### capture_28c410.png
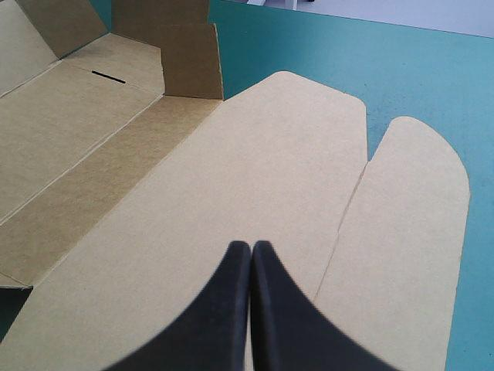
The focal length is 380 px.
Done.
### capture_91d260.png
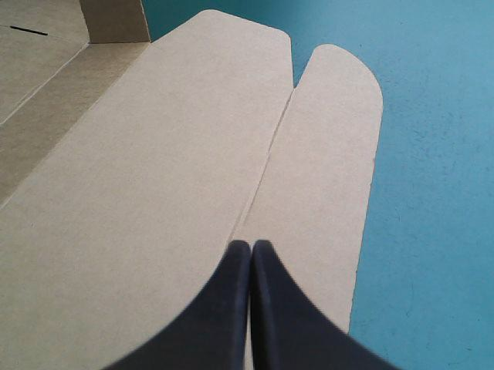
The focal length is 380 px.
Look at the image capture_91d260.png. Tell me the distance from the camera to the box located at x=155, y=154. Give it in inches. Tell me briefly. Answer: Maybe 14.5 in.
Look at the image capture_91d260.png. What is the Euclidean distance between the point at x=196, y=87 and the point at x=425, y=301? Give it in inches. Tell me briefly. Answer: roughly 12.2 in
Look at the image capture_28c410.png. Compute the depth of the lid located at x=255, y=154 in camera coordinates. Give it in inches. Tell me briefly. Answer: 16.3 in from the camera.
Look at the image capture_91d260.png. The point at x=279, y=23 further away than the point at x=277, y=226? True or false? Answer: true
